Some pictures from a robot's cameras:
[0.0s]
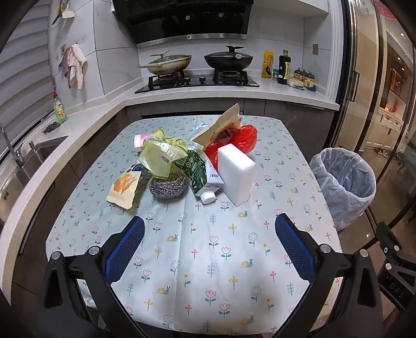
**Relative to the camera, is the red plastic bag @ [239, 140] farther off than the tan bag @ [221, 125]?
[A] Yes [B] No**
A

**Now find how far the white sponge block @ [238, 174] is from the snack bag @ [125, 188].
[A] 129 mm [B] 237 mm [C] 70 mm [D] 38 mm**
B

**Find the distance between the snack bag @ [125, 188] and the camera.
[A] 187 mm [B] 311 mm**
B

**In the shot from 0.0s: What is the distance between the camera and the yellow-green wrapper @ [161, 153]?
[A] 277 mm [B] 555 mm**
A

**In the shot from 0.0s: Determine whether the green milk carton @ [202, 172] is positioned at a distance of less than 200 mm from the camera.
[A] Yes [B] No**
B

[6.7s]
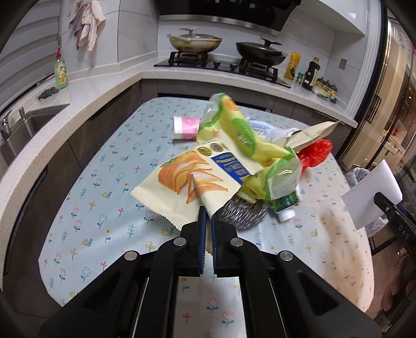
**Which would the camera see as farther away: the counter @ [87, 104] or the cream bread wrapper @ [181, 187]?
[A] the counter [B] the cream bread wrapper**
A

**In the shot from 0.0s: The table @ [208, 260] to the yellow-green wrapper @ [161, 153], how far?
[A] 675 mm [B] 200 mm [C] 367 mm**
B

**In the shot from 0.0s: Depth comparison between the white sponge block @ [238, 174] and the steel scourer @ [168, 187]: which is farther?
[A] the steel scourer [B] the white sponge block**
A

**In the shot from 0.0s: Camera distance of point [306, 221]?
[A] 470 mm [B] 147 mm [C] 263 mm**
C

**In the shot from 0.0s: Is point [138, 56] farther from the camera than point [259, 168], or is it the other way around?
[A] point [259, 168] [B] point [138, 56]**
B

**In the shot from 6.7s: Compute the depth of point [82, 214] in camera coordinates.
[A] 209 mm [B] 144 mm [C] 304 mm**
A

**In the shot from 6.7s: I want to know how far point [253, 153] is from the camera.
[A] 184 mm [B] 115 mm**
A

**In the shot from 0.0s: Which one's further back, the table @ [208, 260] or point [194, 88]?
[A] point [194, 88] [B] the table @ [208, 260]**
A

